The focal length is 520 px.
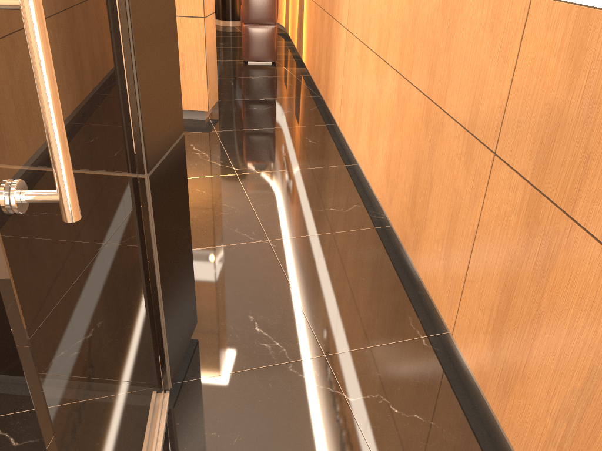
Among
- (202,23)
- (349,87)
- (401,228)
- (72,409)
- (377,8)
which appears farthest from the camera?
(202,23)

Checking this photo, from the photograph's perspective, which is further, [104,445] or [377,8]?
[377,8]

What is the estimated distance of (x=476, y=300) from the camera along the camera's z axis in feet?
6.56

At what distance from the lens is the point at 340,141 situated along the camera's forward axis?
465cm

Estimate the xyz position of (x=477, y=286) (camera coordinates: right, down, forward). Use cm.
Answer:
(67, 23, 199)

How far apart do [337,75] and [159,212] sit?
3.40m

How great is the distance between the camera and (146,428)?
1.60 metres

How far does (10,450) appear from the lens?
178 centimetres

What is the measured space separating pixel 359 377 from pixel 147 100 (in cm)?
136

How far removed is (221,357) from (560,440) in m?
1.30

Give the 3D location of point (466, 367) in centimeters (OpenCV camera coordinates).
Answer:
(70, 60, 222)

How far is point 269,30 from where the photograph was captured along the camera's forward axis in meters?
7.09

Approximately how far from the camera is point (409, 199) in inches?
109

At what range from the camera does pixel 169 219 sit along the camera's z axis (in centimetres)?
179

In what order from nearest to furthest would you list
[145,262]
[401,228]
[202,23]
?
[145,262]
[401,228]
[202,23]

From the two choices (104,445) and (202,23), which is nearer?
(104,445)

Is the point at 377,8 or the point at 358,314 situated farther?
the point at 377,8

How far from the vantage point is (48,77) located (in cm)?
62

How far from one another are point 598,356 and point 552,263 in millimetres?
292

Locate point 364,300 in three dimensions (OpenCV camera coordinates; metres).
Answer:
(0.32, 0.38, 2.60)

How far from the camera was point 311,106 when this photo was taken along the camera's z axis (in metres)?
5.57

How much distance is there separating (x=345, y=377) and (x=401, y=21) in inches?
75.5

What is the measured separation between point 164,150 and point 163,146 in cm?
2
